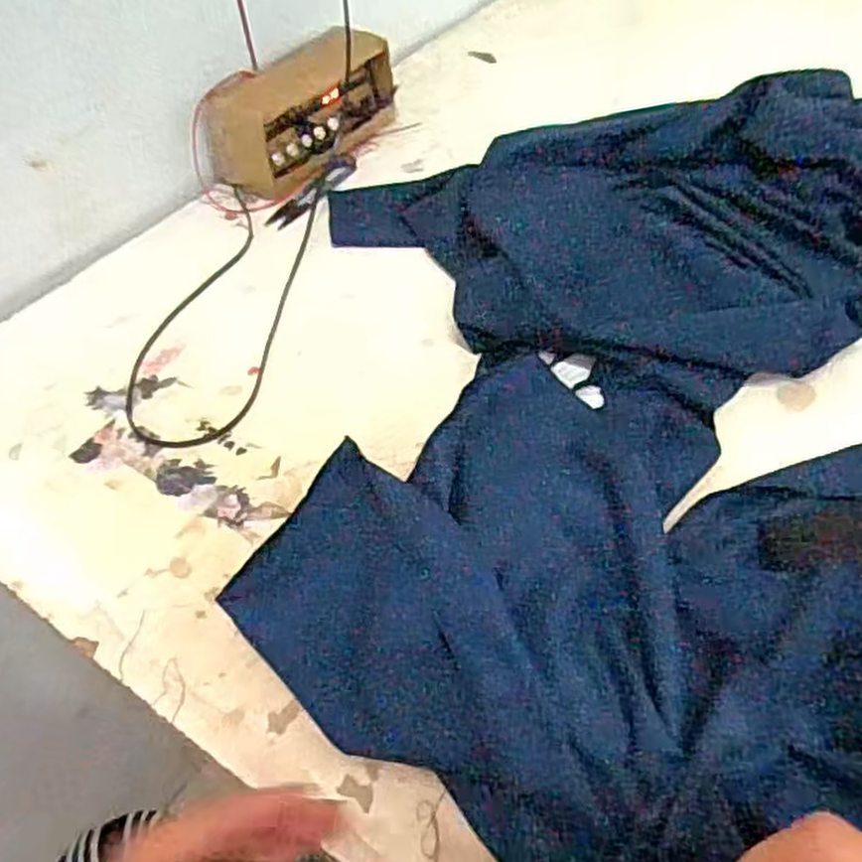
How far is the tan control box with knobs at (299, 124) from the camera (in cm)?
73.2
